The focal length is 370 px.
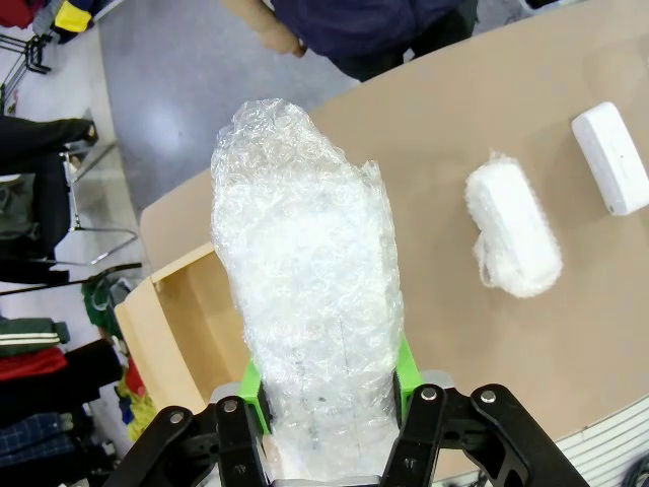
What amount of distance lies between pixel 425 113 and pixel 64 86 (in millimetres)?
2605

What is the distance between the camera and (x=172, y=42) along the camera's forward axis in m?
1.607

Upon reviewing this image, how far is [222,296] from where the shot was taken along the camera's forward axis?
0.564 m

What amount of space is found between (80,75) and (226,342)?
91.73 inches

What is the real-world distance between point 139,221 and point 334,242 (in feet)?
6.171

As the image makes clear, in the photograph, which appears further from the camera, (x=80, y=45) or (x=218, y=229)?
(x=80, y=45)

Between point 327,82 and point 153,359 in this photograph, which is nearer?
point 153,359

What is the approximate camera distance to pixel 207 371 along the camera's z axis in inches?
20.99

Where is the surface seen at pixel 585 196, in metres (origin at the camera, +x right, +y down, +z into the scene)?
(0.344, -0.071, 0.405)

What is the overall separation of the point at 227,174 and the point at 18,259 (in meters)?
1.952

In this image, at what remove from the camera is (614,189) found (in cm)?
35.0

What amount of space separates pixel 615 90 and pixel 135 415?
6.669 feet

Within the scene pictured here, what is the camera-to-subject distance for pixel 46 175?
1.408 meters

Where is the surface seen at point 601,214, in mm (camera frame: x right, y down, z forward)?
(370, -47, 399)

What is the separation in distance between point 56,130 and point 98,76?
0.476m

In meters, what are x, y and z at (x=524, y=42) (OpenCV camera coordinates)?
(0.276, -0.291, 0.406)

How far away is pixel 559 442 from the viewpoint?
0.551m

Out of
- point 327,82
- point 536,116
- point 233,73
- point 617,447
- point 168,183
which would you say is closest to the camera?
point 536,116

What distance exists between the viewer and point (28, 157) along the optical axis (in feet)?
4.721

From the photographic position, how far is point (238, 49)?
4.933 feet

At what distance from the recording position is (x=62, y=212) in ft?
4.481

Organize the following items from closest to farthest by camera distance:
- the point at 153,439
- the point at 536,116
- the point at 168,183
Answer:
the point at 153,439, the point at 536,116, the point at 168,183

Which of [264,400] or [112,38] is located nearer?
[264,400]
